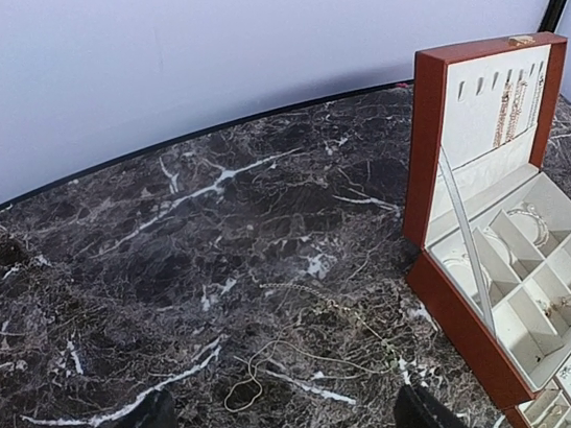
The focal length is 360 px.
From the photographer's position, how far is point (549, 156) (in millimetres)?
479

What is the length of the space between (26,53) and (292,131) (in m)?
0.362

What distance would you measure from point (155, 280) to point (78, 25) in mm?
300

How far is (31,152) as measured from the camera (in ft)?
1.326

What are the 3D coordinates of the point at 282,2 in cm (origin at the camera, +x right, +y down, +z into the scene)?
(-0.3, -27.1, 40.6)

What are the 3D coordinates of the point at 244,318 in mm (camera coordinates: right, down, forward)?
(-38, 99, 328)

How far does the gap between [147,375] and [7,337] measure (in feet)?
0.597

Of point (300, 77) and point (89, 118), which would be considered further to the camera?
point (300, 77)

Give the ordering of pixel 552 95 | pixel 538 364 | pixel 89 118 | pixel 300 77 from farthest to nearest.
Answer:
pixel 300 77, pixel 89 118, pixel 552 95, pixel 538 364

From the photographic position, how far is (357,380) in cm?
29.3

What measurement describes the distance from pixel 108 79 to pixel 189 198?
0.185 meters

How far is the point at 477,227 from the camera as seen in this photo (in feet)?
1.140

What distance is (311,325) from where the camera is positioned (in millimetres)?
325

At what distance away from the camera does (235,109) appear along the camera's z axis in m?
0.508

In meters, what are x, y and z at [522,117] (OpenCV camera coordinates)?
(0.256, -0.104, 0.319)

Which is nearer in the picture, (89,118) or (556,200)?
(556,200)

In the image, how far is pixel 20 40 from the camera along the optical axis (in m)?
0.293

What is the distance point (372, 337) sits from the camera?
31.7 cm

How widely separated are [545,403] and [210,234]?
15.54 inches

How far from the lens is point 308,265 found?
36.3 centimetres

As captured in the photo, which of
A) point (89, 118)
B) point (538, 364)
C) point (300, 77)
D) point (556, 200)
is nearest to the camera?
point (538, 364)

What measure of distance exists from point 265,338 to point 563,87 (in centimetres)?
88.6

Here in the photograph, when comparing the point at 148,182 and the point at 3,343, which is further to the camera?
the point at 148,182
